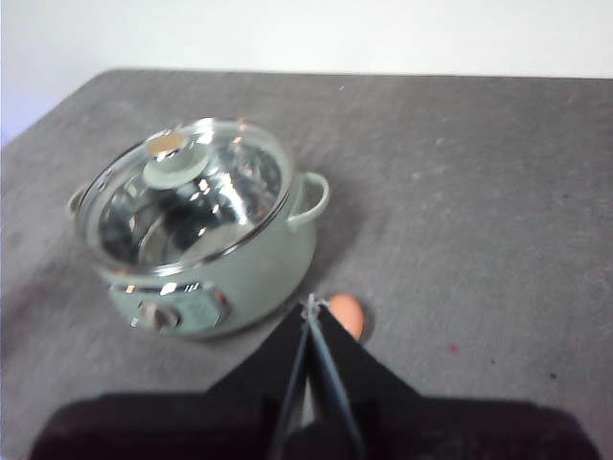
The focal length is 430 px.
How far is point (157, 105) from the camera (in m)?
0.878
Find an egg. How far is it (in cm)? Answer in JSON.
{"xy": [348, 313], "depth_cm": 43.8}
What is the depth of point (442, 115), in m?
0.690
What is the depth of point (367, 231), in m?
0.556
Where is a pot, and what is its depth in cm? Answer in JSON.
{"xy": [259, 263], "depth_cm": 41.9}
